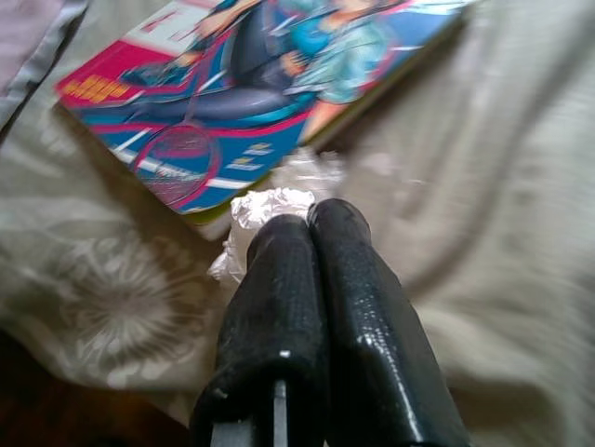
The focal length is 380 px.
hey which is further back, the spot at pixel (154, 248) or the small crumpled white wad at (265, 209)

the spot at pixel (154, 248)

I want to know how far the spot at pixel (198, 70) is from the camera.

about 0.201 m

Work out how far the spot at pixel (470, 109) is from the camera's viewpoint.

about 0.189 m

Less than 0.4 m between the lens and the spot at pixel (71, 170)? (Y/N)

Y

the depth at the spot at pixel (435, 245)?

about 0.161 m

How far is the spot at pixel (71, 170) away from the small crumpled white wad at (265, 209)?

about 0.133 m

